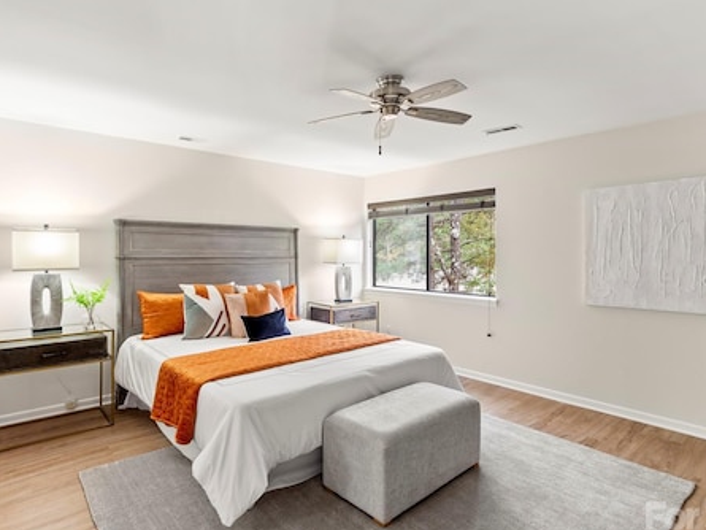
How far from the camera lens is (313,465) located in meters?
2.58

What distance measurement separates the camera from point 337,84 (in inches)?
104

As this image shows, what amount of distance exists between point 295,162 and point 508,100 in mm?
2540

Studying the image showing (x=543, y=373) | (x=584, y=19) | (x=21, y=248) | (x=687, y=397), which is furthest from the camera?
(x=543, y=373)

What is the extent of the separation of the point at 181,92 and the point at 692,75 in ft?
10.3

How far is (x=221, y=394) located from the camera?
2.26m

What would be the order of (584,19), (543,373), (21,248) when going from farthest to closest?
(543,373) > (21,248) > (584,19)

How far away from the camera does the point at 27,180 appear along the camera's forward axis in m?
3.09

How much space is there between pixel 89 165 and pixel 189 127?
38.2 inches

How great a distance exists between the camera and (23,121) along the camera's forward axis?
120 inches

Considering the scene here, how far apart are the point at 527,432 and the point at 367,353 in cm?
139

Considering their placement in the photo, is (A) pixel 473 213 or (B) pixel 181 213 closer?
(B) pixel 181 213

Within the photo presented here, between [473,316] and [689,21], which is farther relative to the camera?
[473,316]

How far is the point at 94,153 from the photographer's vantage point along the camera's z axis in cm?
345

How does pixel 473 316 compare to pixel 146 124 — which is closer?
pixel 146 124

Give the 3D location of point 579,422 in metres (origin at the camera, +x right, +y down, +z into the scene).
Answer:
(1.80, 1.27, 3.71)

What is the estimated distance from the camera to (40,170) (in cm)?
315

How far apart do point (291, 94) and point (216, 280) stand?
223 centimetres

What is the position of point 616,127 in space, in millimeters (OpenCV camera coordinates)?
(2184, -1166, 3854)

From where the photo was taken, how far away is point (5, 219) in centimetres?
299

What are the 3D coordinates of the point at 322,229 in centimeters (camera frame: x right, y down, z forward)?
(-43, -47, 545)

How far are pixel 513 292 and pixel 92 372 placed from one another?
4.09 meters

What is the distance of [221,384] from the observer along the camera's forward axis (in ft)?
7.76
